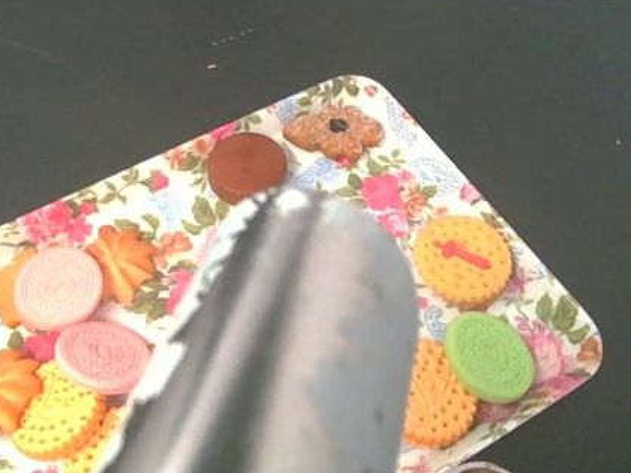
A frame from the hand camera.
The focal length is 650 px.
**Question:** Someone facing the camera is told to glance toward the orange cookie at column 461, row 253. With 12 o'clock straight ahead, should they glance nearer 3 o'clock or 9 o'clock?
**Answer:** 9 o'clock

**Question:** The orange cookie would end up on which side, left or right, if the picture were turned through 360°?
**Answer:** Right

